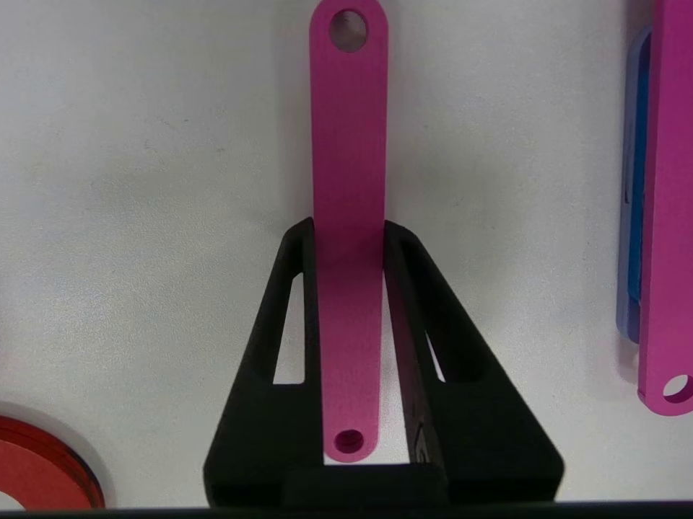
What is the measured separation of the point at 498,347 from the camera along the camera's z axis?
0.469ft

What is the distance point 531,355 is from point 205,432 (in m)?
0.104

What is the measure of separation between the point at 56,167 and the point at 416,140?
0.092 m

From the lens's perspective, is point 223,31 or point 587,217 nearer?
point 223,31

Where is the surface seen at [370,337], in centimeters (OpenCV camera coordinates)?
(0.6, 2.0, 12.3)

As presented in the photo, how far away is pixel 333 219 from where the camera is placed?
0.110m

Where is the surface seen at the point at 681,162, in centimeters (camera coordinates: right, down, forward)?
(8.0, -2.3, 11.6)

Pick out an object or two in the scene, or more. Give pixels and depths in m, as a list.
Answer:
- short pink strip [348,238]: 0.112 m

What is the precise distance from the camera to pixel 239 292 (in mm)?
129

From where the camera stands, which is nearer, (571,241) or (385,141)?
(385,141)

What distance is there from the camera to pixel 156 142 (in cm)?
11.3

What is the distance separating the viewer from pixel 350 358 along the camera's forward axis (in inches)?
4.89

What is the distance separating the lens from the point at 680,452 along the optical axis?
162mm

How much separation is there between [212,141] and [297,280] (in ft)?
0.142

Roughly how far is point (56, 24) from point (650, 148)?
0.144 m

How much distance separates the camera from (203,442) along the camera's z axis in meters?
0.146

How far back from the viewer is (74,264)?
0.400ft
